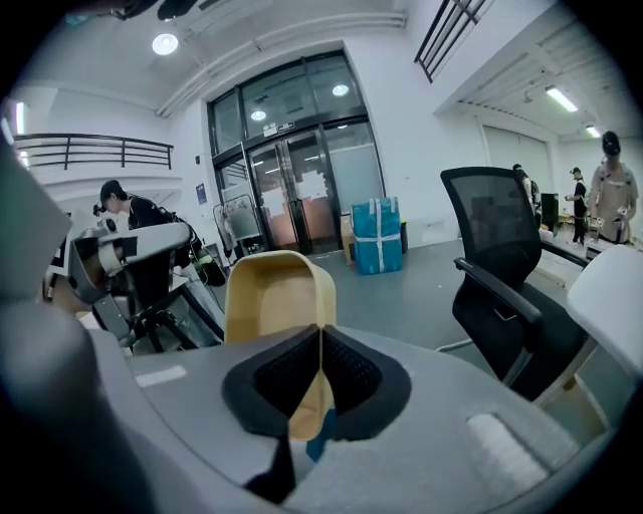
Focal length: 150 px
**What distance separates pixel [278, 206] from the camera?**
2.88 m

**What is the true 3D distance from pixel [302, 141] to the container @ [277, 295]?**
3.09 m

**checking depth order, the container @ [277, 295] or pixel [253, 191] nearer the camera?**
the container @ [277, 295]

